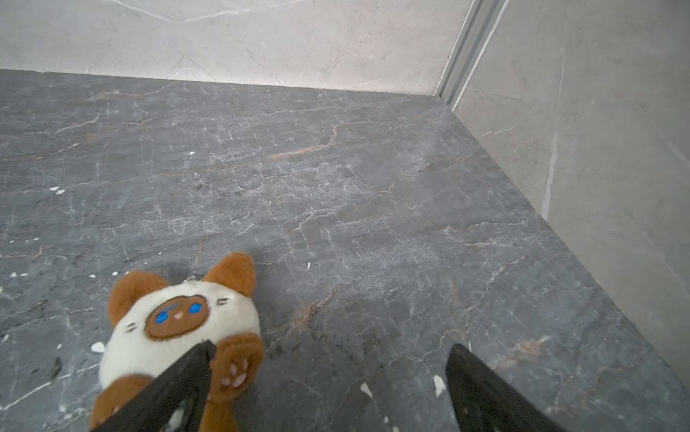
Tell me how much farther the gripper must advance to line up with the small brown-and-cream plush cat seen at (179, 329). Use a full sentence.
The axial distance from the jaws to the small brown-and-cream plush cat seen at (179, 329) is 2.1cm.

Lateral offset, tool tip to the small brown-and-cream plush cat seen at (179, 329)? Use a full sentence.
Laterally, the small brown-and-cream plush cat seen at (179, 329) lies away from the gripper tips by 7.9cm left.

